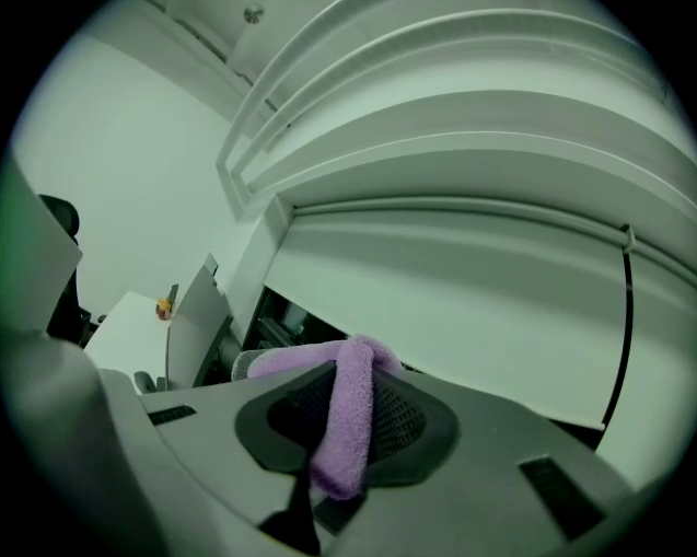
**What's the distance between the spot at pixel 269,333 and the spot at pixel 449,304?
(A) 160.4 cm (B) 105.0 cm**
(B)

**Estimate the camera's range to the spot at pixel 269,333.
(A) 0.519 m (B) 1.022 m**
(B)

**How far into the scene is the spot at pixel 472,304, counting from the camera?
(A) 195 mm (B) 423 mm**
(B)

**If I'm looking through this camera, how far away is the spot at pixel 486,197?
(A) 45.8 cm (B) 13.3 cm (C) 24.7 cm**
(A)

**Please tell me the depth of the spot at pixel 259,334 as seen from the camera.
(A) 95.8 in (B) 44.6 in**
(B)

